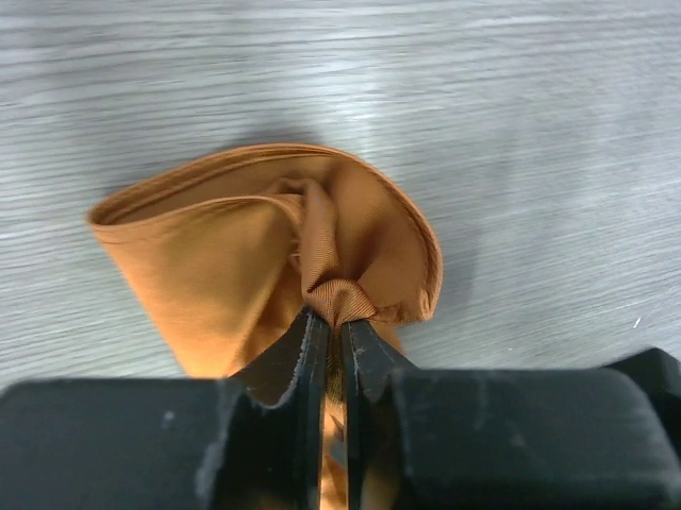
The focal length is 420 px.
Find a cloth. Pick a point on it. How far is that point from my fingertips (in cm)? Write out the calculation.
Where the fingertips would meet: at (332, 308), depth: about 14.9 cm
Cloth: at (247, 234), depth: about 14.0 cm
Ahead = object depth - fingertip depth = 14.0 - 14.9 = -0.9 cm
Right of the fingertips: about -2.8 cm
Down from the fingertips: about -2.6 cm
Total distance = sqrt(ahead^2 + right^2 + down^2) = sqrt((-0.9)^2 + (-2.8)^2 + (-2.6)^2) = 3.9 cm
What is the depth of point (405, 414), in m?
0.032
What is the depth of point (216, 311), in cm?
14.7
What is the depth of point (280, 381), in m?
0.076
